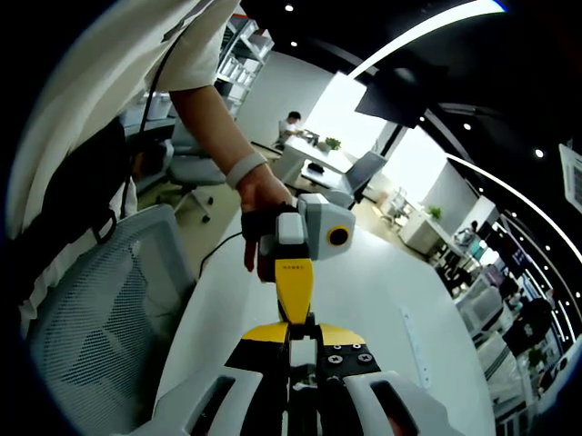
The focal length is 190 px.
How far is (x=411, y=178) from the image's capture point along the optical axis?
14.264ft

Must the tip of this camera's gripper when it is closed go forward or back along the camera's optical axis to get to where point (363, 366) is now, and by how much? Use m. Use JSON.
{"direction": "back", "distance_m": 0.064}

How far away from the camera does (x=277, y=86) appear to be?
3.354 metres

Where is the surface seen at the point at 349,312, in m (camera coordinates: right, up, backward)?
(0.125, -0.203, -0.446)

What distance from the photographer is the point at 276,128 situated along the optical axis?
3864mm

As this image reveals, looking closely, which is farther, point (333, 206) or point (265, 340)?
point (333, 206)

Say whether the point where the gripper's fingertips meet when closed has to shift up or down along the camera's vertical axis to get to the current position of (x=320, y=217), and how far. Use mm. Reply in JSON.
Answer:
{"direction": "up", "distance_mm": 77}

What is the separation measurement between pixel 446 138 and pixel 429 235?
2.811 meters

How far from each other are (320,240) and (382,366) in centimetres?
36.2

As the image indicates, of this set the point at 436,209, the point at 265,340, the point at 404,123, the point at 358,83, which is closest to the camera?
the point at 265,340

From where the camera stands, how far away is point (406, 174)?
4.335 m

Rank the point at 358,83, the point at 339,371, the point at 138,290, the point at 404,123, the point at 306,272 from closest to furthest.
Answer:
the point at 339,371 < the point at 306,272 < the point at 138,290 < the point at 404,123 < the point at 358,83

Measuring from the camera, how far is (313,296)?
1.435 feet

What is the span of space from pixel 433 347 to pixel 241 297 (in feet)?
2.075

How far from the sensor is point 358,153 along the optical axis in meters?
4.053

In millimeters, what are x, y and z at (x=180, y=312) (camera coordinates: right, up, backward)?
(-216, -148, -280)

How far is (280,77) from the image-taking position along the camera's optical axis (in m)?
3.244

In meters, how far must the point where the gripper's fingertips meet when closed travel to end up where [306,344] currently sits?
0.252

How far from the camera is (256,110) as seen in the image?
143.41 inches

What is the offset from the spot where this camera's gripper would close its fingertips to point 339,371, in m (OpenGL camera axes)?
(0.012, 0.006, 0.064)

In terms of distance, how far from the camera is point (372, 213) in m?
4.363

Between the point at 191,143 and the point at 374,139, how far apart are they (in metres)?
3.857

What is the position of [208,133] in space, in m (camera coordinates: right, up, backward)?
(-0.150, 0.160, -0.264)

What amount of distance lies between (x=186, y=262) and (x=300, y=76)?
4521mm

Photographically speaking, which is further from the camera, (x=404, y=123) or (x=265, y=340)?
(x=404, y=123)

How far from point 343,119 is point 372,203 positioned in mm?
2399
